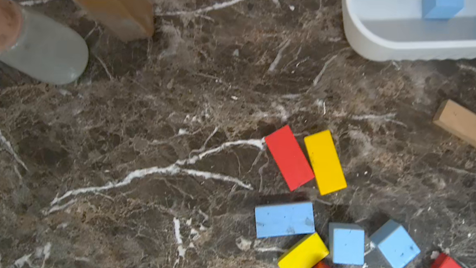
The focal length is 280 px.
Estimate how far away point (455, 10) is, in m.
0.294
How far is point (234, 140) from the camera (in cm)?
31.1
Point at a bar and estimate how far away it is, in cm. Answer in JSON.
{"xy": [284, 219], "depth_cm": 28.4}
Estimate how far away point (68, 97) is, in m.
0.325
